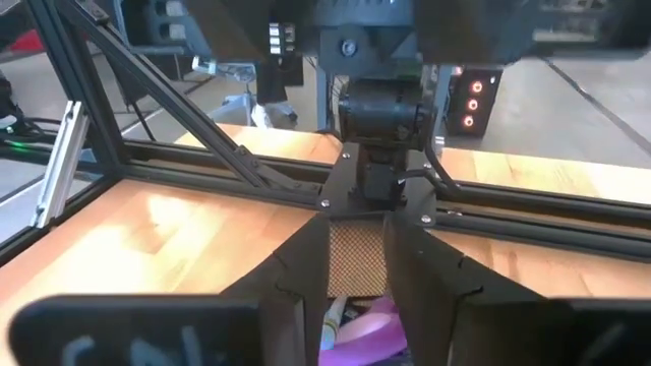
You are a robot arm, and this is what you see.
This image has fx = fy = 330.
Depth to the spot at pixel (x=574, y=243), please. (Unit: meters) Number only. 0.32
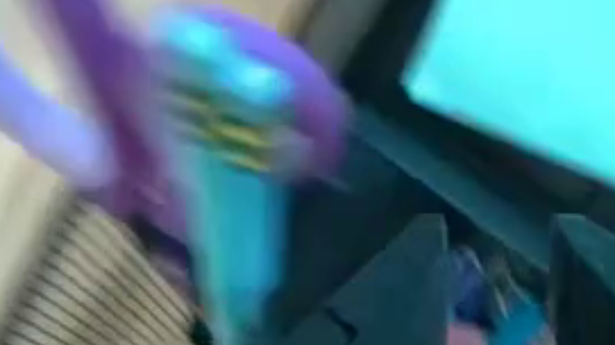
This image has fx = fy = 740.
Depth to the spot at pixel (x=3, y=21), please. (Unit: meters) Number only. 0.30
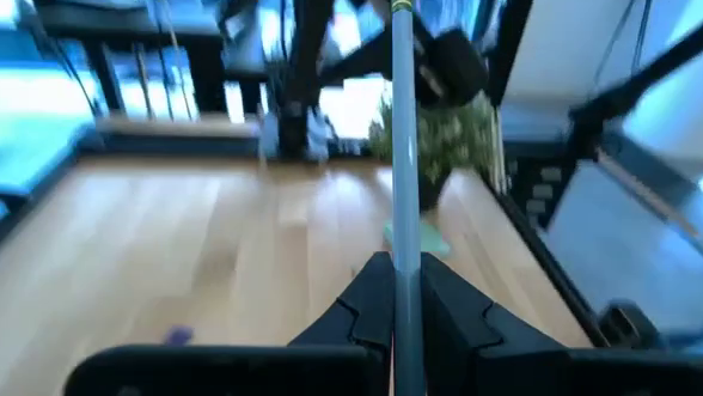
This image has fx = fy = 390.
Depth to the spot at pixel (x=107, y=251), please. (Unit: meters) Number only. 0.51
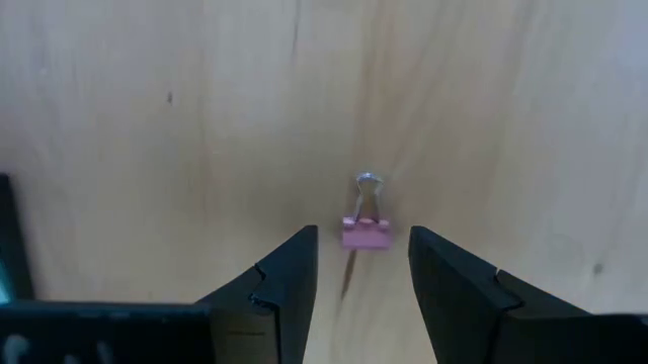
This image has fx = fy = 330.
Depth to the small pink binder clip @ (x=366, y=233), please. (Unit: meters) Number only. 0.11
